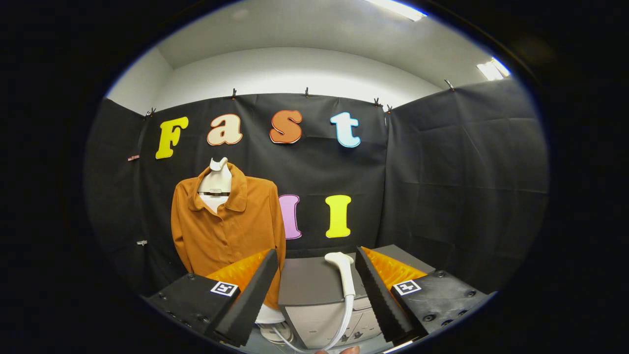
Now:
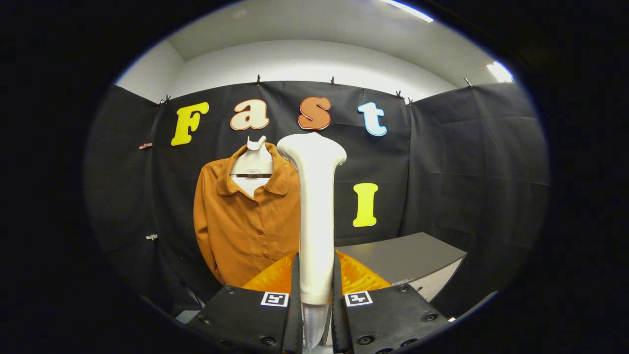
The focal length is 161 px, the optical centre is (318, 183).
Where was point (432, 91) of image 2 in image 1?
[413, 96]
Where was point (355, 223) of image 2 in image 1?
[328, 234]
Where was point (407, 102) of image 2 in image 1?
[385, 109]
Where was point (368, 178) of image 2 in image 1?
[341, 190]
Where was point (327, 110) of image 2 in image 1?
[298, 123]
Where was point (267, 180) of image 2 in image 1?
[227, 198]
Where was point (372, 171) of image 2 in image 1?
[345, 183]
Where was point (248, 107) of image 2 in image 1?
[224, 122]
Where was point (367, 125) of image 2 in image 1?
[339, 136]
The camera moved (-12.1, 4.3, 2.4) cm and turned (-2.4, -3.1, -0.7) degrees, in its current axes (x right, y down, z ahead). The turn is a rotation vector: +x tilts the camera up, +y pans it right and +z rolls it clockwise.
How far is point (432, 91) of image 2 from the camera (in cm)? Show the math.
Same point in image 1: (413, 96)
Lens distortion: too large to triangulate
Depth by eye ≈ 110.5 cm
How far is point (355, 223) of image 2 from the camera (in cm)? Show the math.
Same point in image 1: (328, 234)
Lens distortion: too large to triangulate
Depth by eye ≈ 96.6 cm
